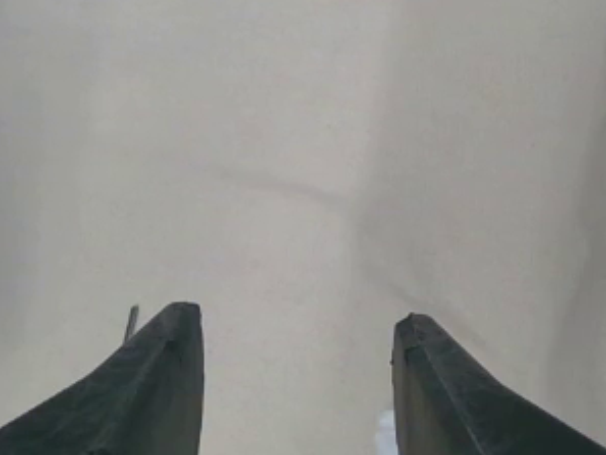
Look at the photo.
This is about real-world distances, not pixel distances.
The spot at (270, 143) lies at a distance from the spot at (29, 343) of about 15 centimeters.
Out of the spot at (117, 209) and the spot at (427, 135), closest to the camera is the spot at (427, 135).
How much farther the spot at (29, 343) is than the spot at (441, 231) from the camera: 9 centimeters.
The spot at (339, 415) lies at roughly 31 centimeters from the camera.
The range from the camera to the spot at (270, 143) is 32 centimeters.
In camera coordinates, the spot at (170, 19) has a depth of 34 centimeters.
